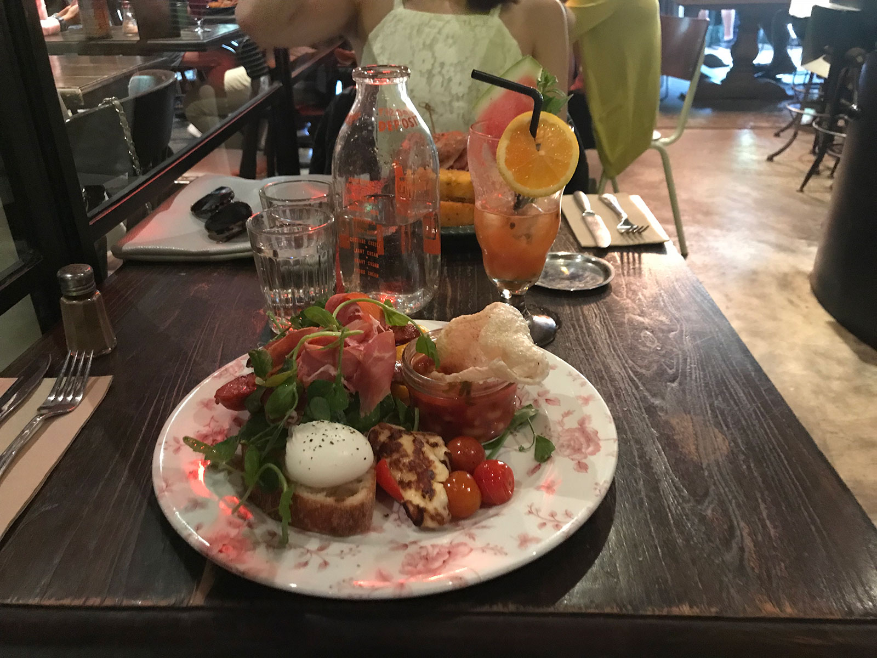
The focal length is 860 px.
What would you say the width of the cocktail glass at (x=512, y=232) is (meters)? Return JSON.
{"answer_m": 0.070}
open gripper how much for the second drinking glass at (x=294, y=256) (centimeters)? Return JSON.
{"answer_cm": 6.8}
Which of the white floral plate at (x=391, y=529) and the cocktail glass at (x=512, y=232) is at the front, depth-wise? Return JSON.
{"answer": "white floral plate"}
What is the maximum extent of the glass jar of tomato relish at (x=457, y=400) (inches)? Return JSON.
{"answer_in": 3.0}
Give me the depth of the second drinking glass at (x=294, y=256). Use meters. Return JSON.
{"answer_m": 0.704}
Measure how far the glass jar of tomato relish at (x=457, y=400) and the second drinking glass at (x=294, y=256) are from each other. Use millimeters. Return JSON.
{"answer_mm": 225}
